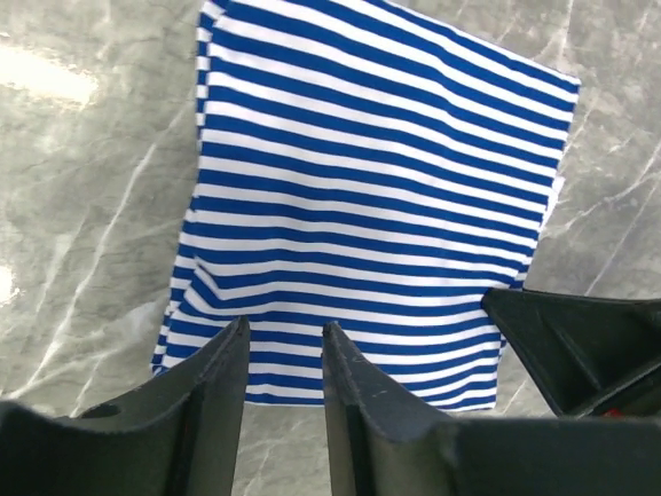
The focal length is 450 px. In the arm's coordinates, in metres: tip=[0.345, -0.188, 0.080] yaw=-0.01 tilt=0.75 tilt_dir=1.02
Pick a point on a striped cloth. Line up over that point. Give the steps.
Striped cloth: pixel (382, 146)
Spot straight below the gripper: (232, 285)
Gap right in the image ~ 0.072 m
Gap up in the image ~ 0.062 m
Image right, in the arm's axes = (cos(yaw), sin(yaw)) = (cos(-0.01), sin(-0.01)) = (1.000, -0.010)
Image up, in the arm's axes = (-sin(yaw), cos(yaw)) = (0.010, 1.000)
Move = gap right * image right + gap up * image up = 0.072 * (1.000, -0.010) + 0.062 * (0.010, 1.000) = (0.073, 0.061) m
Goal = tip + move = (0.345, -0.188) + (0.073, 0.061) = (0.418, -0.127) m
Distance to move = sqrt(0.073**2 + 0.061**2) = 0.095 m
Lined up before the move (within 0.02 m)? 0.095 >= 0.02, so no
